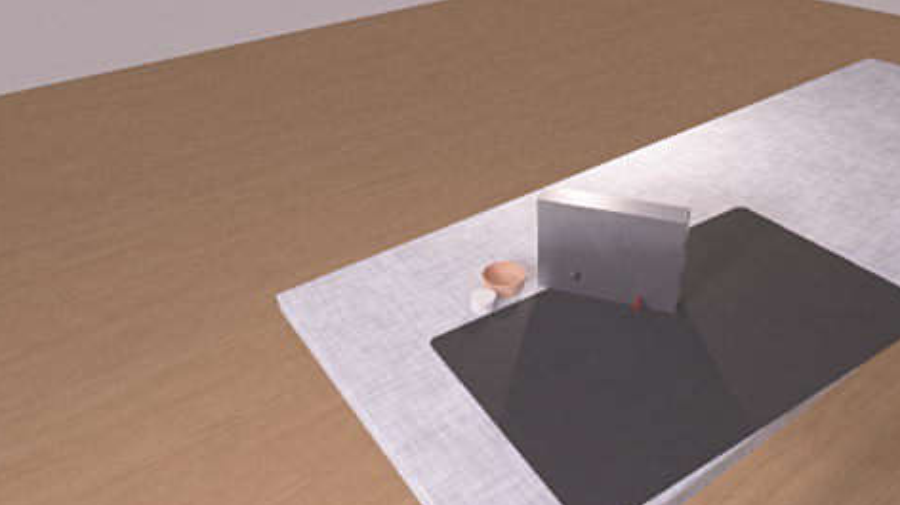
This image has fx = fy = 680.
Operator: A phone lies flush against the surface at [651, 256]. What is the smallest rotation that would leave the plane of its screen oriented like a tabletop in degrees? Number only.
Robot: 90
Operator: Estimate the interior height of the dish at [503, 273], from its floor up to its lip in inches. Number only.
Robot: 0.8
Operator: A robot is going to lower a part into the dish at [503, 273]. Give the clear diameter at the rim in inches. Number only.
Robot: 2.3
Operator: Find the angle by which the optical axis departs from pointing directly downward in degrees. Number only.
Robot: 56
